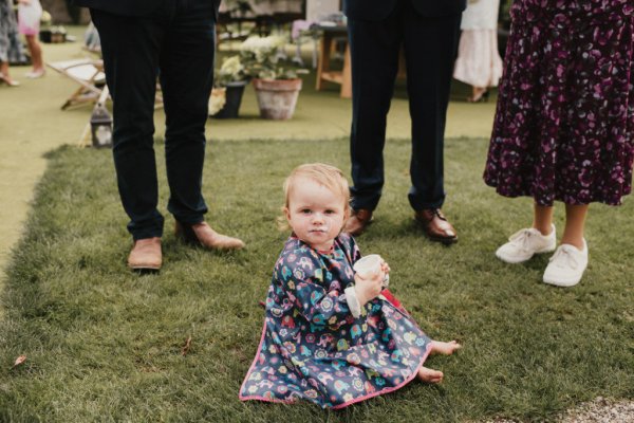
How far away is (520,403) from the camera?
1614 mm

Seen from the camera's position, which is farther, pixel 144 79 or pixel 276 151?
pixel 276 151

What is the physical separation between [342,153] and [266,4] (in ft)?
22.0

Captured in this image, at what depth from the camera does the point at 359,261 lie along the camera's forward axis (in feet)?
5.31

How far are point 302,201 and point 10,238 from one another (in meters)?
1.71

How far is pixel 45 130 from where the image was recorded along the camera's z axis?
5.05 metres

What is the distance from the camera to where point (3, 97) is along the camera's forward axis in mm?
6504

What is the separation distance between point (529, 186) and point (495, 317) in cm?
60

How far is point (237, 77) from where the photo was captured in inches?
222

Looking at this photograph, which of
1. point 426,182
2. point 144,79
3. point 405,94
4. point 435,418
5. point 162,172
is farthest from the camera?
point 405,94

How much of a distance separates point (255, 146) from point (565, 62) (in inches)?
107

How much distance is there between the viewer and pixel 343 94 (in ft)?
23.7

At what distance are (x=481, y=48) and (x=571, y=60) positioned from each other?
472cm

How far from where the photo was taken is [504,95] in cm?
240

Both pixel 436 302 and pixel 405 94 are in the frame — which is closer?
pixel 436 302

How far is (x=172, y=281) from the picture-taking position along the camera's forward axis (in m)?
2.31

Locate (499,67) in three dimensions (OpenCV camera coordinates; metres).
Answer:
(1.97, -1.56, 6.93)

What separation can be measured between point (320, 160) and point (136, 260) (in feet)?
6.56

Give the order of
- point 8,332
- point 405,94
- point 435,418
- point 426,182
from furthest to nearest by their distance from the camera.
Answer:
1. point 405,94
2. point 426,182
3. point 8,332
4. point 435,418

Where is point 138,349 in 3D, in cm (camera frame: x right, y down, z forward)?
(-53, 41, 190)

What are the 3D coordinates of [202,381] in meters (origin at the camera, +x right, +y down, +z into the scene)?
(-0.31, 0.46, 1.74)

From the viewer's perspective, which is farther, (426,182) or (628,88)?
(426,182)

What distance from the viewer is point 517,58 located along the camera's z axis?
2316 mm
